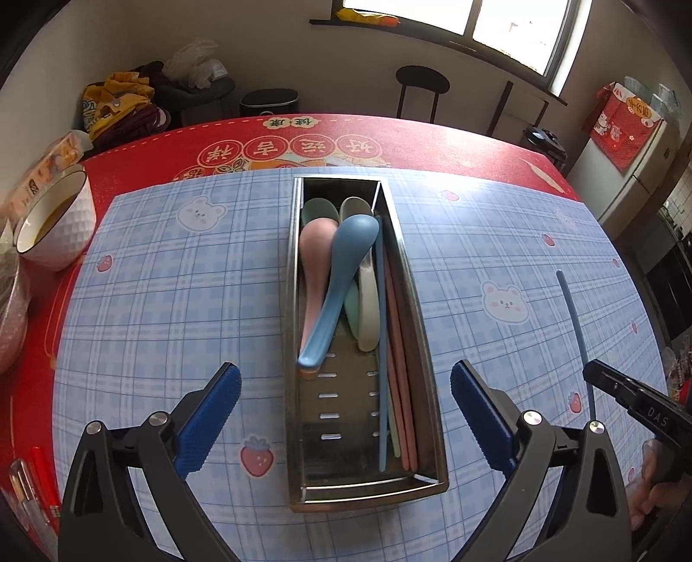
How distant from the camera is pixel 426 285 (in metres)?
0.249

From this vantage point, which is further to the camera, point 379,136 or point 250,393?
point 379,136

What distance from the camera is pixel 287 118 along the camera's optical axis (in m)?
0.420

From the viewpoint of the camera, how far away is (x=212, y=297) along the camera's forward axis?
0.711 feet

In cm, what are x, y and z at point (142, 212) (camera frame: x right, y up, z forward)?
(-26.2, 9.8, 26.3)

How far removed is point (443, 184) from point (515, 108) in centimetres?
139.5

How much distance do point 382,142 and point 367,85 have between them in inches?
33.35

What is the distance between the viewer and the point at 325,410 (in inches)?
7.09

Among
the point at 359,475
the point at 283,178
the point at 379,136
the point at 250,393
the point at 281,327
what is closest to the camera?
the point at 359,475

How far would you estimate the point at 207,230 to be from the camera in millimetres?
256

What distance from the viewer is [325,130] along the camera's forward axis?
15.78 inches

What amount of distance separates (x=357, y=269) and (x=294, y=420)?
0.421ft

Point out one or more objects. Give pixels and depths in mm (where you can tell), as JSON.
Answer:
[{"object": "window", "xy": [510, 30]}, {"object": "steel utensil tray", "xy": [426, 381], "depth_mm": 160}]

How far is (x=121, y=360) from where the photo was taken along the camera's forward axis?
171 mm

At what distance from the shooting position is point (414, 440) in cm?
16.4

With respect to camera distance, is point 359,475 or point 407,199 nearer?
point 359,475

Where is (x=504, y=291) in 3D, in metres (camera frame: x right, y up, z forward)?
(0.178, -0.004, 0.258)

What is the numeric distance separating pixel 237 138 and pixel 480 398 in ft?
1.526
